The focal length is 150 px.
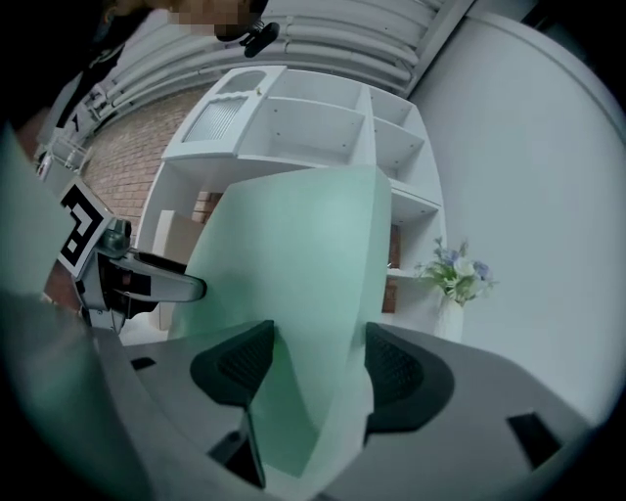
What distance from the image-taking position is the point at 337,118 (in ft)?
1.53

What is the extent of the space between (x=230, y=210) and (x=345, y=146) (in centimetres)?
69.5

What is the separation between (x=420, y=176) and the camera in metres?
0.52

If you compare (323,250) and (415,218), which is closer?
(323,250)

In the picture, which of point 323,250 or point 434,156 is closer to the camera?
point 323,250

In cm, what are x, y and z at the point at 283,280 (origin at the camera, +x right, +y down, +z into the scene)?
(-2.4, 2.0, 10.3)

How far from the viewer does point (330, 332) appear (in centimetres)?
8.3

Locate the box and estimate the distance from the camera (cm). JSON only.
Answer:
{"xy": [293, 254], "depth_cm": 10.6}

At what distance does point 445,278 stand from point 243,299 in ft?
1.20

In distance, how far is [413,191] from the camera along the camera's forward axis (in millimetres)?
410

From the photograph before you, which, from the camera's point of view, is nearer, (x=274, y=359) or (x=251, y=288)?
(x=274, y=359)

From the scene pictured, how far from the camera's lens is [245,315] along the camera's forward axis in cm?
10.4

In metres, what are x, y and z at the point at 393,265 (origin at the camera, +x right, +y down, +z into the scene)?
(0.363, 0.065, 0.649)

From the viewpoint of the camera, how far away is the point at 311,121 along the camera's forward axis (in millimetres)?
497

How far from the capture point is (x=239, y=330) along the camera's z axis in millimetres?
69

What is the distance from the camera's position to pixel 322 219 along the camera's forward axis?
0.350ft

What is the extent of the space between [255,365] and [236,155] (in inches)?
18.81

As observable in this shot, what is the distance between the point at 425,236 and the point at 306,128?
66.3 centimetres
